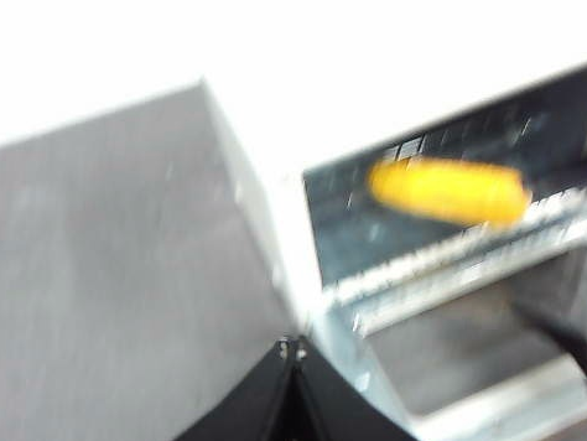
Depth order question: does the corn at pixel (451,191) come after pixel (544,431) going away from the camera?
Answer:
yes
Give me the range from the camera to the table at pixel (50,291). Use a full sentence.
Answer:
From the lens, the table at pixel (50,291) is about 23.9 inches away.
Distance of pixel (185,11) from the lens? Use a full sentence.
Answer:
The distance between the lens and pixel (185,11) is 31.4 inches.
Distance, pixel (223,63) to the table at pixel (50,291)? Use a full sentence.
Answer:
The distance from pixel (223,63) to the table at pixel (50,291) is 12.6 inches.
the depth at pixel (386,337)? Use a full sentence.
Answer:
From the lens, pixel (386,337) is about 19.7 inches away.
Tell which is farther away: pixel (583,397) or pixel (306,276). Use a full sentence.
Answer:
From the camera's viewpoint, the farther of pixel (583,397) and pixel (306,276) is pixel (306,276).
